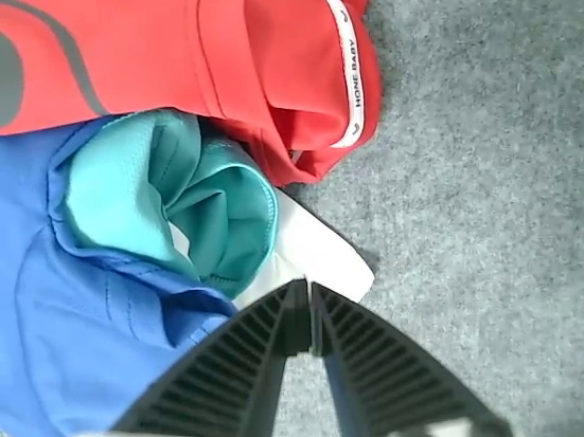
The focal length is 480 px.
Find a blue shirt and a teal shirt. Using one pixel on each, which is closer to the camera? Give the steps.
Blue shirt: at (74, 316), depth ≈ 16.7 cm
Teal shirt: at (171, 199), depth ≈ 19.1 cm
Comparison: 16.7 < 19.1
Closer to the camera: blue shirt
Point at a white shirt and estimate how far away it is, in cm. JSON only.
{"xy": [313, 257], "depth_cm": 25.5}
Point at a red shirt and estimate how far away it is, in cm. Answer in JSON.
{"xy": [213, 51], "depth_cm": 15.7}
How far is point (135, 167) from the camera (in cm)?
15.4
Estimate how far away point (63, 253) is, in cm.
15.3
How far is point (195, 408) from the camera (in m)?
0.083
